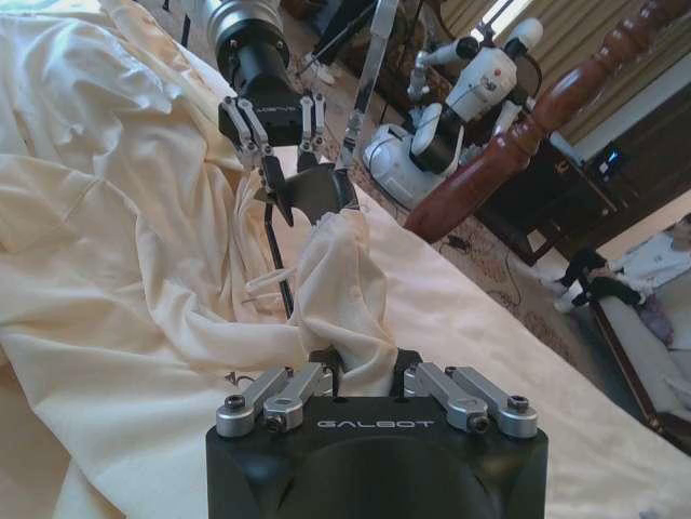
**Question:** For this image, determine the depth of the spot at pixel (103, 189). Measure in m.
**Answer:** Somewhere near 0.381 meters.

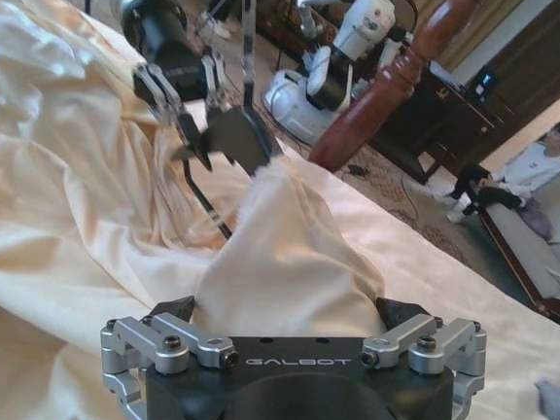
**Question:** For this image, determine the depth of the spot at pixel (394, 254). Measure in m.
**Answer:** Somewhere near 0.727 meters.

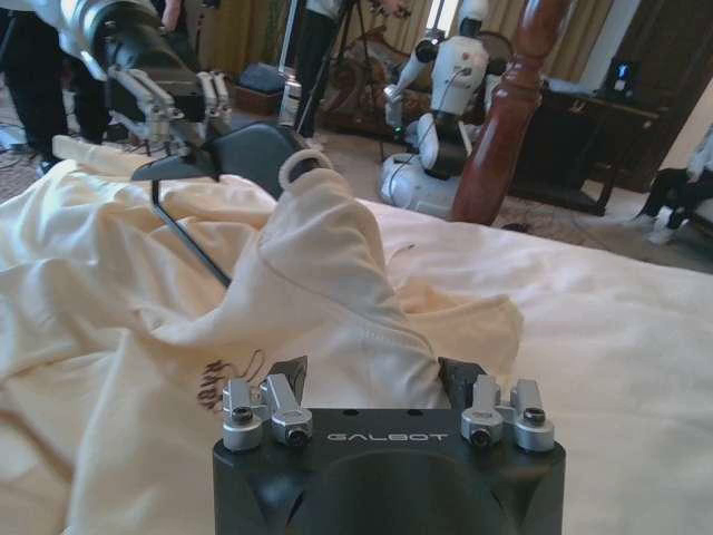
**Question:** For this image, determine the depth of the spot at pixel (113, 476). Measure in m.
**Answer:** Somewhere near 0.212 meters.

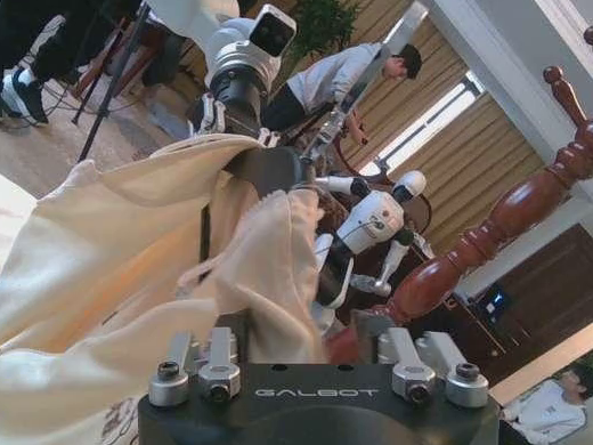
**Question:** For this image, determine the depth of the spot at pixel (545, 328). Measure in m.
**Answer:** Somewhere near 4.598 meters.

